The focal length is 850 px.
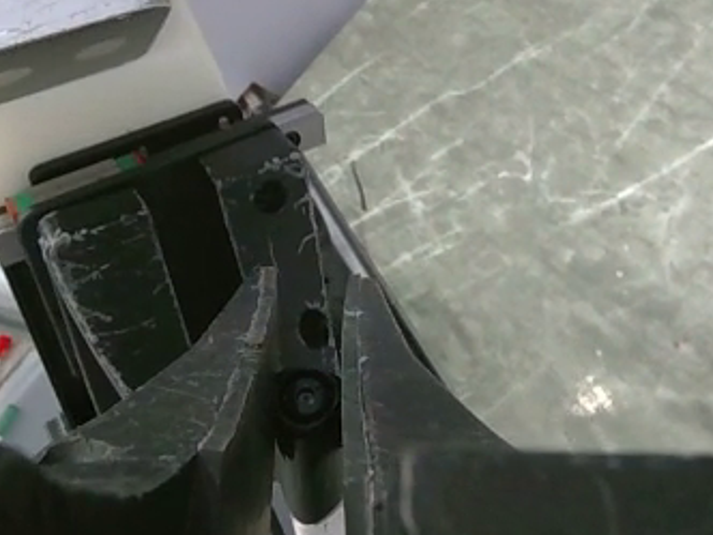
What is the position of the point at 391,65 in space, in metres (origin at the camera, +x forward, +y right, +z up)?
(0.647, 0.027, 0.157)

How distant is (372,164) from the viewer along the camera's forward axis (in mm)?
623

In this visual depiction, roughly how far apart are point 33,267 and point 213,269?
0.124 ft

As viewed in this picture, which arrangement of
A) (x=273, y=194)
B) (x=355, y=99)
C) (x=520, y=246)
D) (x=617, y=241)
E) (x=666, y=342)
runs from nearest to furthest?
(x=273, y=194), (x=666, y=342), (x=617, y=241), (x=520, y=246), (x=355, y=99)

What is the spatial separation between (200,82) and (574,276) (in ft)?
1.097

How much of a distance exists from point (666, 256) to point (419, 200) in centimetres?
18.2

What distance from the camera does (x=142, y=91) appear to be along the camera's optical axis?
7.18 inches

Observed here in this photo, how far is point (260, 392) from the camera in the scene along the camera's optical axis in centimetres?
9.3

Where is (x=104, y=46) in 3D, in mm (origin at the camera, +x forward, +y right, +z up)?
(155, -48, 42)

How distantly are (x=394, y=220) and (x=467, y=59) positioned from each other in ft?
0.420

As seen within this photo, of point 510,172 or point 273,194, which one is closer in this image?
point 273,194

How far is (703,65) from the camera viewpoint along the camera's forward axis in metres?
0.471

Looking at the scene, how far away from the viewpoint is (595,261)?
475 millimetres

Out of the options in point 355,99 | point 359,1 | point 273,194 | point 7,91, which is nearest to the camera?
point 7,91

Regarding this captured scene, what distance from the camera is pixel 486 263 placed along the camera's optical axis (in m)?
0.524

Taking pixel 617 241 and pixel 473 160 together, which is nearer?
pixel 617 241

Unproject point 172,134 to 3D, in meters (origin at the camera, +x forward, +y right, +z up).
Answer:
(0.188, -0.041, 0.030)

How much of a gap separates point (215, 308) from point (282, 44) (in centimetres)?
58.1

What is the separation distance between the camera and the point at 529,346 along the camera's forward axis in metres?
0.485

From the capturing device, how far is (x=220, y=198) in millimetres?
181

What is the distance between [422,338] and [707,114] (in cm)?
21.3

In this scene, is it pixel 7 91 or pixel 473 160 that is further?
pixel 473 160

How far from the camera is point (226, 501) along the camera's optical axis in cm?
6.4
